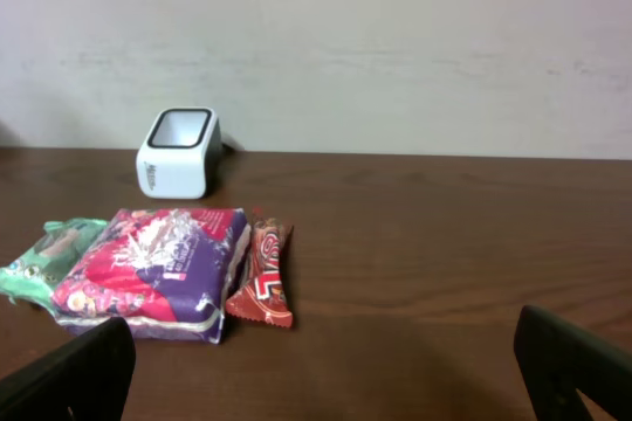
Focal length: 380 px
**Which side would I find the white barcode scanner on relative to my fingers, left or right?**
left

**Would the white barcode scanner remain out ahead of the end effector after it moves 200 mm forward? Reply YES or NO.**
YES

